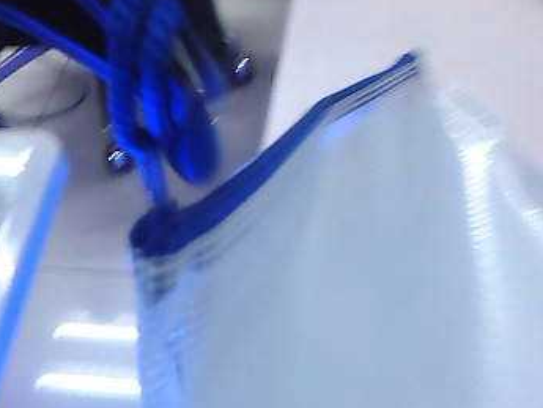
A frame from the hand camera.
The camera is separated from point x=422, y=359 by 0.356 metres.
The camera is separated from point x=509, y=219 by 0.409 metres.
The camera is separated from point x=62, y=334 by 1.408 metres.
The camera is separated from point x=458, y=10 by 0.549 metres.
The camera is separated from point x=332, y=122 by 0.477 metres.
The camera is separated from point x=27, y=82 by 1.970 metres.
